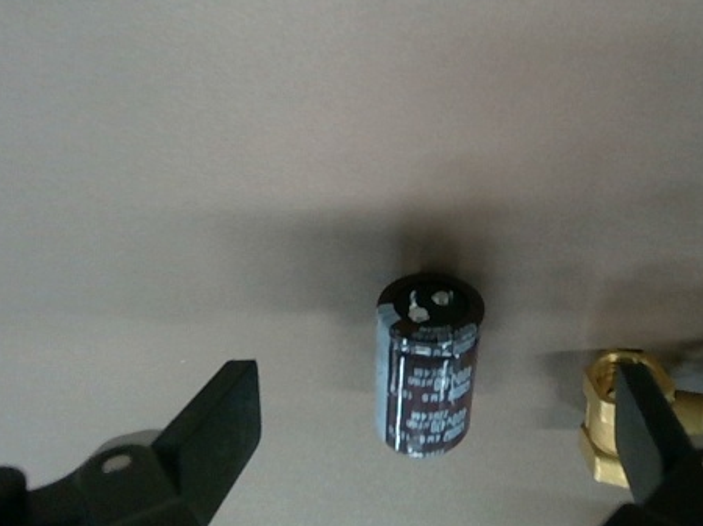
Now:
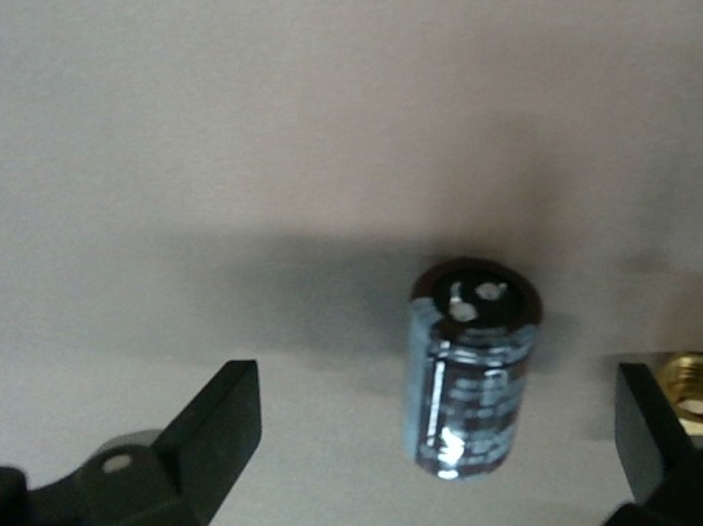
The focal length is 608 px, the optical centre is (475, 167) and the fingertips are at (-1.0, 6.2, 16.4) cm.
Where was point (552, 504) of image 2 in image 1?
[504, 481]
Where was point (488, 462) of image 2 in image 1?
[445, 441]
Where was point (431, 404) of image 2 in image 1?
[395, 392]
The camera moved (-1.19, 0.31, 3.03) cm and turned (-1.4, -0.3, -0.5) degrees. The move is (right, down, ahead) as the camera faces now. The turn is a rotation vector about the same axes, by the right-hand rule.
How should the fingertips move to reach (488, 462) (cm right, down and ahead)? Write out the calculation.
In image 1: (445, 441)
Lens distortion: small
Without the rotation = (445, 441) rotated by (1.4, 0.3, 0.5) degrees = (446, 423)
Shift in x = 446 − 488 = -42 px
Pixels from centre = 446 − 475 = -29 px
Depth = (focal length × move right − pixels from centre × move ahead) ÷ shift = (608 × (-1.19) − (-29) × 3.03) ÷ (-42) = (-723.52 − (-87.87)) ÷ (-42) = -635.65 ÷ (-42) = 15.1 cm
Right of the camera = (x − centre x) × depth ÷ focal length = (488 − 475) × 15.1 ÷ 608 = 0.3 cm
Down from the camera = (y − centre y) × depth ÷ focal length = (462 − 167) × 15.1 ÷ 608 = 7.3 cm
From the fingertips = (right, down, depth) − fingertips = (0.3, 7.3, 15.1) − (-1.0, 6.2, 16.4) = (1.3, 1.1, -1.3) cm
Would the fingertips close on that exact spot? maybe
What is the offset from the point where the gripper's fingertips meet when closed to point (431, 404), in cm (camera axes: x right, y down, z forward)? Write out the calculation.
In image 1: (395, 392)
Lens distortion: small
Without the rotation = (395, 392) rotated by (1.4, 0.3, 0.5) degrees = (397, 374)
Shift in x = 397 − 431 = -34 px
Pixels from centre = 397 − 475 = -78 px
Depth = (focal length × move right − pixels from centre × move ahead) ÷ shift = (608 × (-1.19) − (-78) × 3.03) ÷ (-34) = (-723.52 − (-236.34)) ÷ (-34) = -487.18 ÷ (-34) = 14.3 cm
Right of the camera = (x − centre x) × depth ÷ focal length = (431 − 475) × 14.3 ÷ 608 = -1.0 cm
Down from the camera = (y − centre y) × depth ÷ focal length = (404 − 167) × 14.3 ÷ 608 = 5.6 cm
From the fingertips = (right, down, depth) − fingertips = (-1.0, 5.6, 14.3) − (-1.0, 6.2, 16.4) = (0.0, -0.6, -2.1) cm
Would the fingertips close on that exact spot? yes
